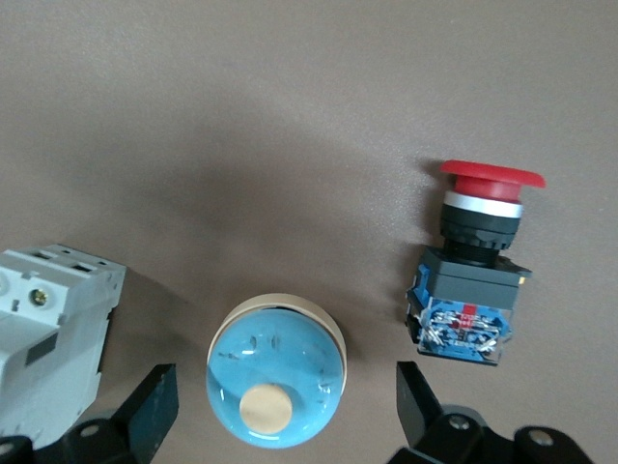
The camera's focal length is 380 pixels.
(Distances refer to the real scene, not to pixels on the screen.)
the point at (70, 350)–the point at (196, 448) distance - 0.083 m
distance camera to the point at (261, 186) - 0.167 m
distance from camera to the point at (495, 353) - 0.147 m
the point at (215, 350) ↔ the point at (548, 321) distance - 0.151 m
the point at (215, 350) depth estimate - 0.153 m
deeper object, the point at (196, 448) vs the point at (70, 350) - the point at (196, 448)
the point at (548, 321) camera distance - 0.172 m
